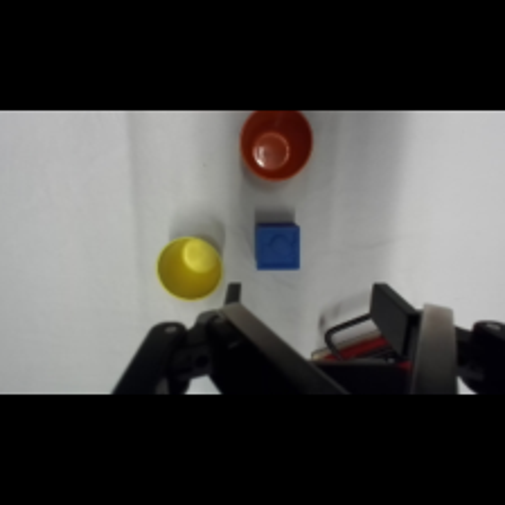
Operator: Test: the blue cube located at (278, 246) width greater than 20 mm? (Y/N)
Robot: Y
